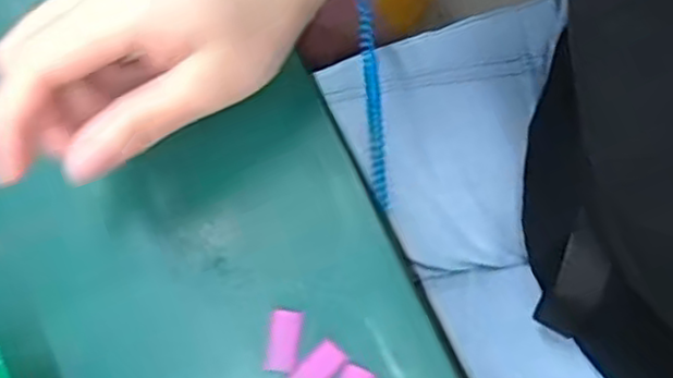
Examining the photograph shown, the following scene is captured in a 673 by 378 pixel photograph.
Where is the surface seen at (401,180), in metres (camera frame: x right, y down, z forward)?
(0.044, -0.006, 0.512)

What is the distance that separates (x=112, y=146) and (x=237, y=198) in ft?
0.286

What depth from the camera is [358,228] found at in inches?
13.66

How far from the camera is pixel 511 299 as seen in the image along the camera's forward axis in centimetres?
51.0

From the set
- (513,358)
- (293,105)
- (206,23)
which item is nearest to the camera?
(206,23)

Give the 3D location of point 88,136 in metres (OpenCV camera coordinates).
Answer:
(-0.087, -0.018, 0.265)

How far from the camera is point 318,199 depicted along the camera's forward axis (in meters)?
0.350

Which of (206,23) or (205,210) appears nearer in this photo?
(206,23)

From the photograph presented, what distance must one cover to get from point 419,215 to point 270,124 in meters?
0.185

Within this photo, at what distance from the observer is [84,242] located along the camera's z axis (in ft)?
1.120

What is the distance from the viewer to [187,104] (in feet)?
0.910

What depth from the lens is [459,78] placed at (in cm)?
51.9

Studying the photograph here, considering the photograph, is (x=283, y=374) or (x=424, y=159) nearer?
(x=283, y=374)

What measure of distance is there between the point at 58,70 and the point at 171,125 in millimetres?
44

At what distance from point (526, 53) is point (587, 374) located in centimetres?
21.2

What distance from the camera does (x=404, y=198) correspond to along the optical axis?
51.2cm

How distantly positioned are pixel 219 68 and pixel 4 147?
0.079 meters

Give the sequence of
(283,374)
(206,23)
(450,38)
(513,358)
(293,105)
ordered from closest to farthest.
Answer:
(206,23) < (283,374) < (293,105) < (513,358) < (450,38)

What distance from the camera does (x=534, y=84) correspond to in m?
0.513

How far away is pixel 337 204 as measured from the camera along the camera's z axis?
35.0 cm

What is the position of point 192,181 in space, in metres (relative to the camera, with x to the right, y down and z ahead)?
(-0.066, -0.004, 0.348)

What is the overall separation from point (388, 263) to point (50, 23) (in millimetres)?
173

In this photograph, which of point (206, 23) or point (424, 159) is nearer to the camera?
point (206, 23)
